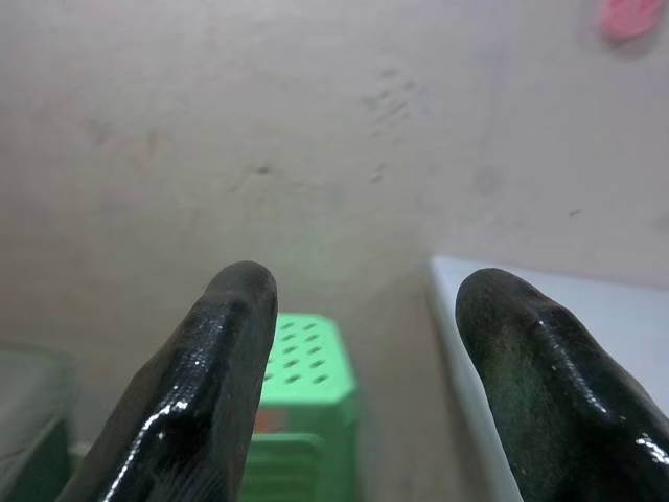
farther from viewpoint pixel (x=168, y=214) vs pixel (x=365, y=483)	Pixel (x=365, y=483).
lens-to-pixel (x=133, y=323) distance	90.1 centimeters.
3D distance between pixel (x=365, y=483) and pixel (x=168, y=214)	73.3 centimeters.
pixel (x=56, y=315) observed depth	91.2 centimeters.
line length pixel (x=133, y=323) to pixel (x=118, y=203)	25.8 centimeters.
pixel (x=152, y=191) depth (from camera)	82.4 centimeters.
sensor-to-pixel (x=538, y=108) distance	78.4 centimeters.
